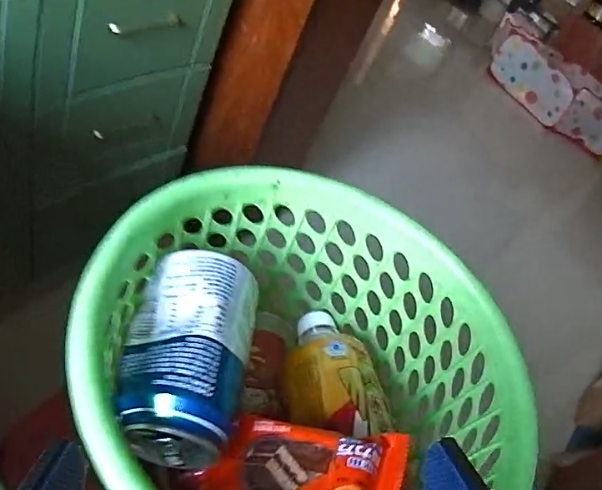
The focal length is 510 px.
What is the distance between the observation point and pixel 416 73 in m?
2.92

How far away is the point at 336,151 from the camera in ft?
6.21

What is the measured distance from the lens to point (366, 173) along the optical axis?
1.86 m

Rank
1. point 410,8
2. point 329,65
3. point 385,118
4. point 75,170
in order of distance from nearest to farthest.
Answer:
1. point 75,170
2. point 329,65
3. point 385,118
4. point 410,8

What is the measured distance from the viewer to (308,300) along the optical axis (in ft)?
1.33

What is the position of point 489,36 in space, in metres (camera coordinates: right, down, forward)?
(1.662, -1.856, 4.061)

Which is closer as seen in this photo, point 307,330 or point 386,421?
point 386,421

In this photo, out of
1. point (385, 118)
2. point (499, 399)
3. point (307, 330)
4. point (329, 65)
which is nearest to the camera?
point (499, 399)

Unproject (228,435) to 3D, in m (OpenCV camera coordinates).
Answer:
(-0.035, 0.092, 0.238)

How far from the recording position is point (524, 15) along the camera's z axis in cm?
396.5

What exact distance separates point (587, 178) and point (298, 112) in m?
2.69

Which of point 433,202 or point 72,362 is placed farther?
point 433,202

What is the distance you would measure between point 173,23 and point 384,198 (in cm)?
113.8

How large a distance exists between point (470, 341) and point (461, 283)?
0.04 meters

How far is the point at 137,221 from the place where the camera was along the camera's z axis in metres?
0.27

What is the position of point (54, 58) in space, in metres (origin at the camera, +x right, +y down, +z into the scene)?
(-0.347, -0.281, 0.653)

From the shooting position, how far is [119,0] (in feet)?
2.21

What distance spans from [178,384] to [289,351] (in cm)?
14.8

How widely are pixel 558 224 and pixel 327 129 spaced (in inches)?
48.80

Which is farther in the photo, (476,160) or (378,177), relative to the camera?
(476,160)

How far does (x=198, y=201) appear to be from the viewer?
30.5 cm

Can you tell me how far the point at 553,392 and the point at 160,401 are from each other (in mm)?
1574

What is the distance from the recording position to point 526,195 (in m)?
2.35
